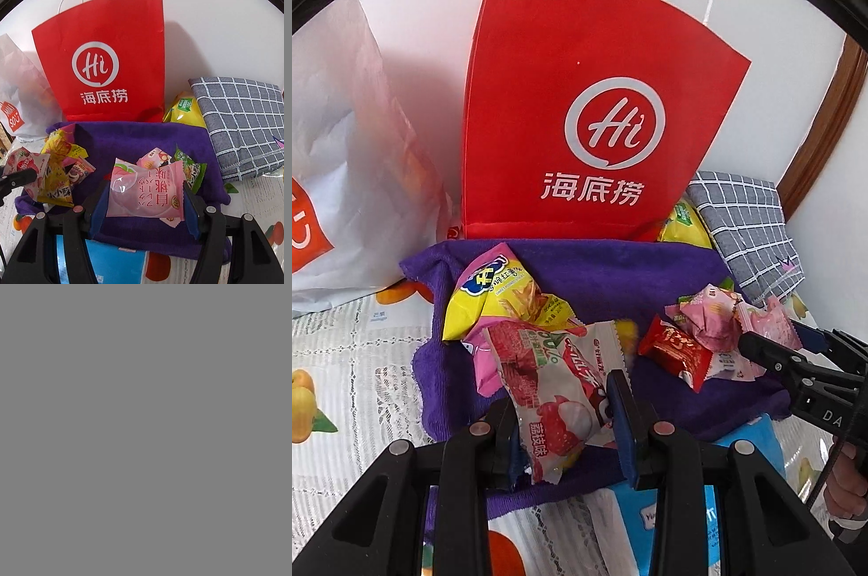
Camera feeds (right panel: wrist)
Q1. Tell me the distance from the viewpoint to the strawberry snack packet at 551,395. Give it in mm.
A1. 96 mm.

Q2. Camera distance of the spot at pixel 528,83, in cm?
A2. 13.8 cm.

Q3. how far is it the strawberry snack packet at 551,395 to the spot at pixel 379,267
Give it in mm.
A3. 183 mm.

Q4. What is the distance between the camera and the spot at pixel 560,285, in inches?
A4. 10.4 in.

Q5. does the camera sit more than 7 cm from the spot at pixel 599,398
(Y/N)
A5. Y.

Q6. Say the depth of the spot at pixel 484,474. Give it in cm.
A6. 6.1 cm.

